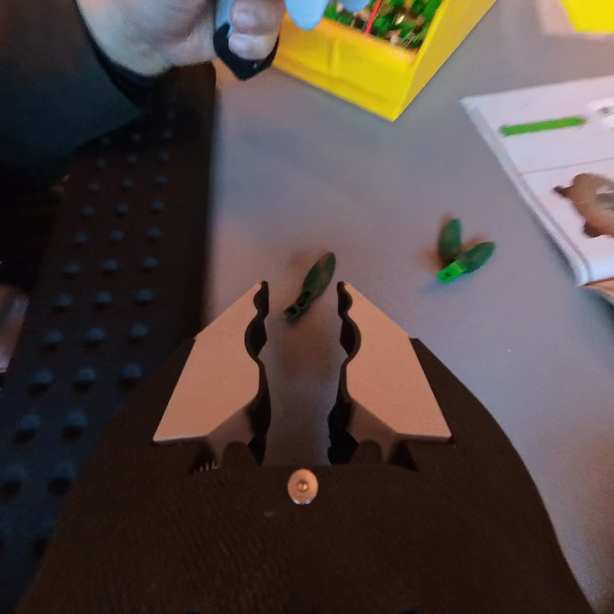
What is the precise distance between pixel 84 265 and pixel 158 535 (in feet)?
0.550

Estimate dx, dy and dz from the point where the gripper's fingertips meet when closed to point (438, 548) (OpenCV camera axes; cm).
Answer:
(2.3, 5.3, -11.1)

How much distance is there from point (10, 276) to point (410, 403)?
28.8 cm

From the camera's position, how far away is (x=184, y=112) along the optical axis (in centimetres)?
20.0

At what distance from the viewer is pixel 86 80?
166 millimetres

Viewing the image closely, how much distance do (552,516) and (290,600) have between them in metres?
0.172

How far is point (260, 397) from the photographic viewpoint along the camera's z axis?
0.073 meters

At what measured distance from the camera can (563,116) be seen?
233mm

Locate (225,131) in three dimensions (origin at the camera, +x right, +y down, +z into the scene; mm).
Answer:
(-71, -153, 224)

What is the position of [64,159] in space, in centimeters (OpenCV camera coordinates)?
(-19.0, -11.5, 20.1)

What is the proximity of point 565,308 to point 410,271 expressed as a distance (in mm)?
103

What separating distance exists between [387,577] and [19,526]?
164 millimetres

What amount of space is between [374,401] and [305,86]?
29.5 centimetres

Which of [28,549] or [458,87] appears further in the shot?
[458,87]

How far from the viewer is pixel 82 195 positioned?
173mm

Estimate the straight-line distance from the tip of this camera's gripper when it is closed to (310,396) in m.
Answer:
0.066

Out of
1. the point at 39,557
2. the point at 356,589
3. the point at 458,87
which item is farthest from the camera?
the point at 458,87

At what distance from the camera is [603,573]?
4.91 inches

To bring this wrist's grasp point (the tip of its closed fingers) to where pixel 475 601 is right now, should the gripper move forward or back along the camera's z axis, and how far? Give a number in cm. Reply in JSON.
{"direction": "back", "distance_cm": 11.6}

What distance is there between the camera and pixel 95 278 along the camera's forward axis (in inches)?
5.99

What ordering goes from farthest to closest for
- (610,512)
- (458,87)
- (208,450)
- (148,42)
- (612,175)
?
1. (458,87)
2. (612,175)
3. (148,42)
4. (610,512)
5. (208,450)

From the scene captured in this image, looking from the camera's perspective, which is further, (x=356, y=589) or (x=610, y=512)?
(x=610, y=512)

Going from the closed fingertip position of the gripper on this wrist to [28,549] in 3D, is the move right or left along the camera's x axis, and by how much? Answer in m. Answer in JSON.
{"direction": "left", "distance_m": 0.116}

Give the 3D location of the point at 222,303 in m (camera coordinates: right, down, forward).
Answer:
(-0.056, -0.003, 0.170)

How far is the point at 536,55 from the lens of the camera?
26.5cm

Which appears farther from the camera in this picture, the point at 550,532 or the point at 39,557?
the point at 39,557

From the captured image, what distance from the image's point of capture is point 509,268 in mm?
181
